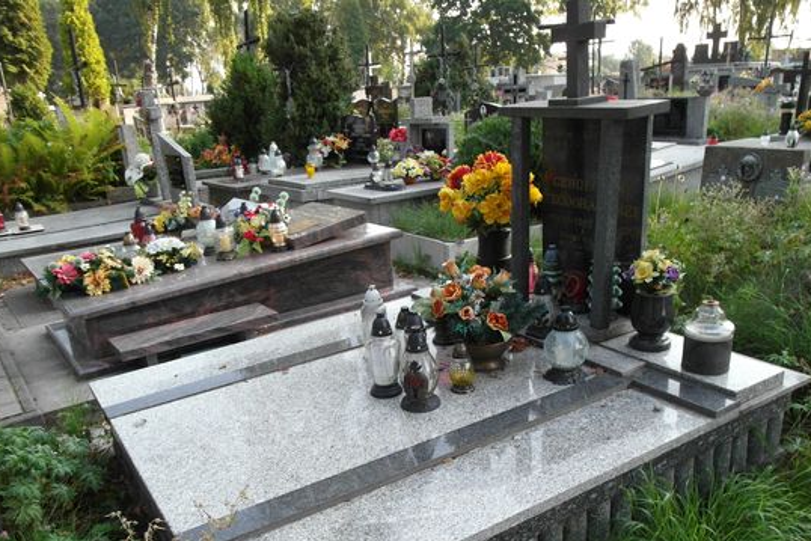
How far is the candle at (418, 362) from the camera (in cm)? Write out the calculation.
Edge pixels: (420, 322), (420, 413)
Real span: about 30.8 cm
Apparent span = 413 - 322 = 91 px
Focal length: about 670 px
Depth = focal length * real span / apparent span = 670 * 30.8 / 91 = 226.8 cm
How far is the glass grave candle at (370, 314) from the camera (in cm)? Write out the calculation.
Edge pixels: (376, 287), (362, 343)
Real span: about 23.5 cm
Apparent span = sqrt((376 - 362)^2 + (343 - 287)^2) = 58 px
Depth = focal length * real span / apparent span = 670 * 23.5 / 58 = 271.5 cm
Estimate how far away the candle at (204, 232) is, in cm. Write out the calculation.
Edge pixels: (207, 205), (204, 253)
Real span: about 32.4 cm
Apparent span = sqrt((207 - 204)^2 + (253 - 205)^2) = 48 px
Depth = focal length * real span / apparent span = 670 * 32.4 / 48 = 452.2 cm
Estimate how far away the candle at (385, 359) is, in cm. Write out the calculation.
Edge pixels: (381, 308), (386, 399)
Real span: about 34.3 cm
Apparent span = sqrt((386 - 381)^2 + (399 - 308)^2) = 91 px
Depth = focal length * real span / apparent span = 670 * 34.3 / 91 = 252.5 cm
